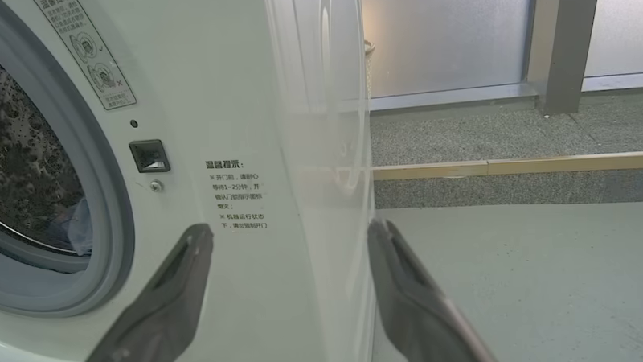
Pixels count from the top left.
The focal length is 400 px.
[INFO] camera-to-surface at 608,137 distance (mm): 947
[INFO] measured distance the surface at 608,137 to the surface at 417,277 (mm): 1076
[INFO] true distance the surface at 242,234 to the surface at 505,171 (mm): 832
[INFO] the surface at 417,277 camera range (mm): 87
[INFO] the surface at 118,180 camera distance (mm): 267
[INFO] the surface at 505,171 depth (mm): 934
